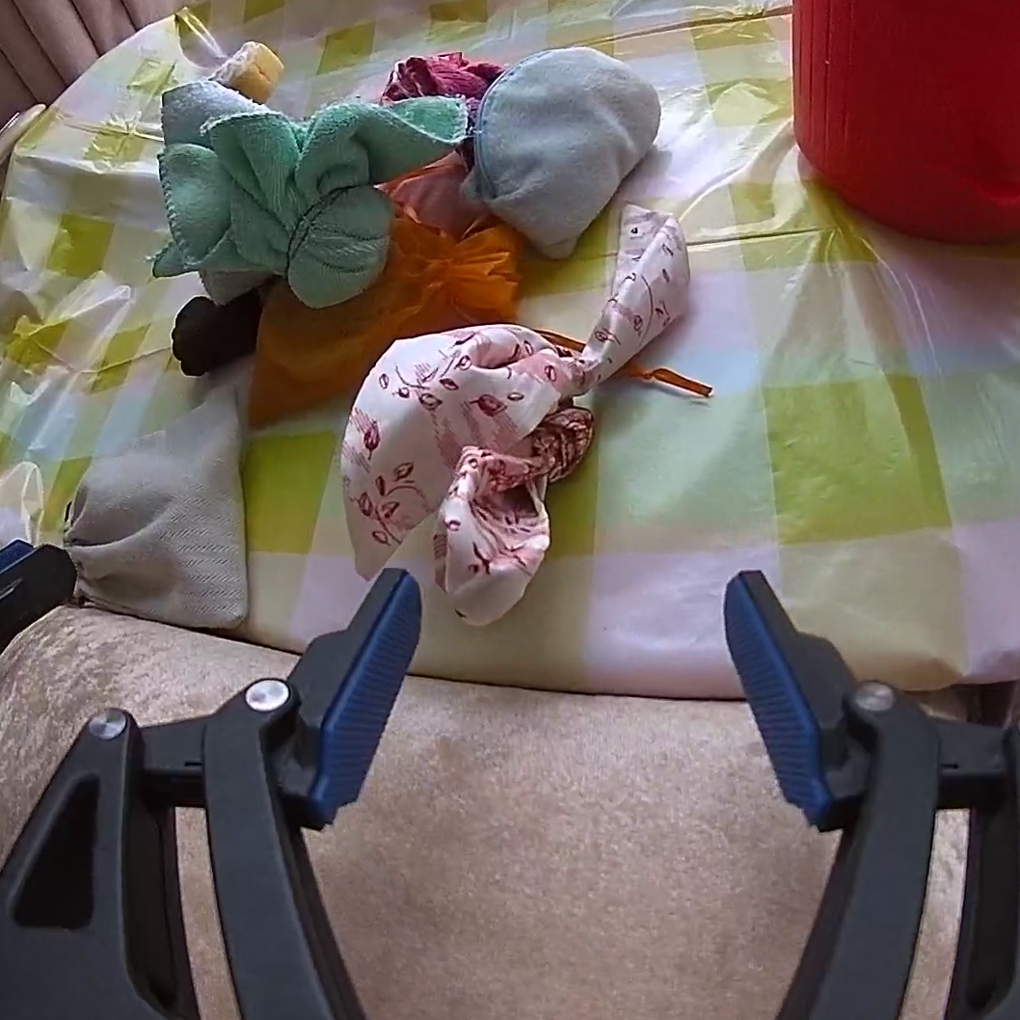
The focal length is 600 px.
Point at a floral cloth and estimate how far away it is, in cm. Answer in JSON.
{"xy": [460, 445], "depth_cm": 15.4}
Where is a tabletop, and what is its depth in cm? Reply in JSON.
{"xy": [903, 407], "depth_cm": 17.4}
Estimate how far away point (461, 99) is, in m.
0.236
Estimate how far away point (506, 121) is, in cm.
22.7
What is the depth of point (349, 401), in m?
0.242
